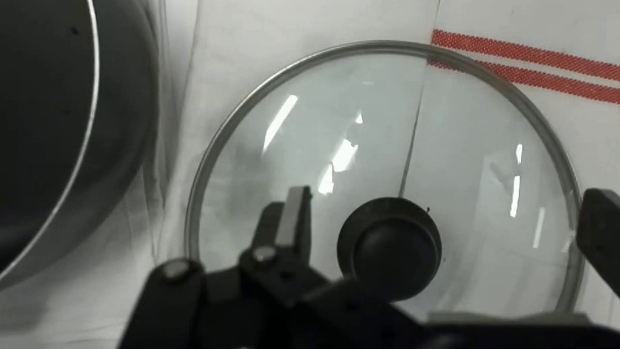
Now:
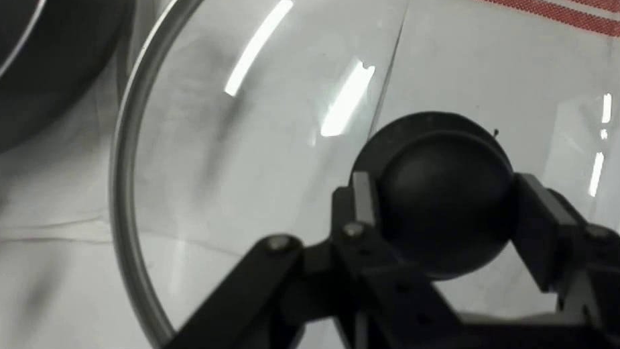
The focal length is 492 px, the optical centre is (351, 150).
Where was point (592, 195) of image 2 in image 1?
hidden
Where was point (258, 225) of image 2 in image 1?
hidden
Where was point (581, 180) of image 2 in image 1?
hidden
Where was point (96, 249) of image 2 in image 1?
hidden
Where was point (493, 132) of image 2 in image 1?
hidden
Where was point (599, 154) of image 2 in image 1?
hidden
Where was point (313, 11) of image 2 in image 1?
[330, 103]
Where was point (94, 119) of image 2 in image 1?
[125, 222]
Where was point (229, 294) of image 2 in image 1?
on the gripper
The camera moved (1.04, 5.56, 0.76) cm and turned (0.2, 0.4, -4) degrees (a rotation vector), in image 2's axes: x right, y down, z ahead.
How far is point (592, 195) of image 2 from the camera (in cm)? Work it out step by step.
In image 1: hidden, so can't triangulate
Depth by eye ≈ 31.2 cm
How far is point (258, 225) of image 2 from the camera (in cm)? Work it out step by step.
In image 1: hidden, so can't triangulate
Depth by eye ≈ 30.5 cm
